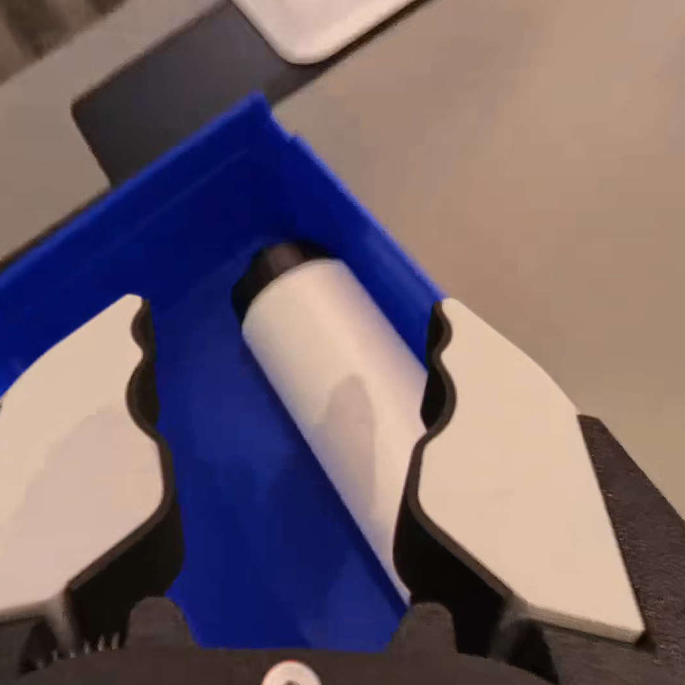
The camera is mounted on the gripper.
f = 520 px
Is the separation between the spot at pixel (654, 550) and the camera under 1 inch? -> No
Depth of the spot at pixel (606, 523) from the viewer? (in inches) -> 3 inches
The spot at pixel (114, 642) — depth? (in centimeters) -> 7 centimeters
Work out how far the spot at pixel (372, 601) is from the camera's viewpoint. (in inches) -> 11 inches
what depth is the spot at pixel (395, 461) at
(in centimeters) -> 24 centimeters
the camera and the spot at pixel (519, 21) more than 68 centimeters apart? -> No
